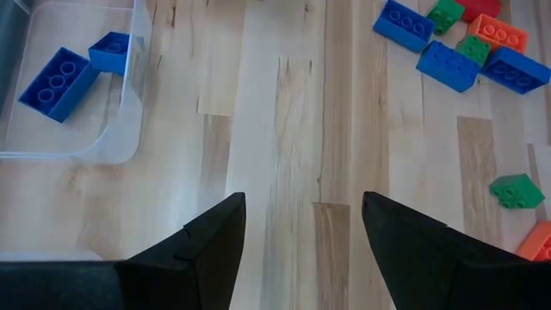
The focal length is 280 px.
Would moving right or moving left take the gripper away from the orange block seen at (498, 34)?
Left.
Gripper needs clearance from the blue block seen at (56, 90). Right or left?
Right.
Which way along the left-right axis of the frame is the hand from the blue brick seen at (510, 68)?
Left.
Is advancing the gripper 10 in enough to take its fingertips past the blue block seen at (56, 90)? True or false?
True.
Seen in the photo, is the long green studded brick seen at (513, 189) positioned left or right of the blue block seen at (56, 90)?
Right.
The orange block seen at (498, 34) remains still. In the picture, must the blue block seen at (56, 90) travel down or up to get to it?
Up.
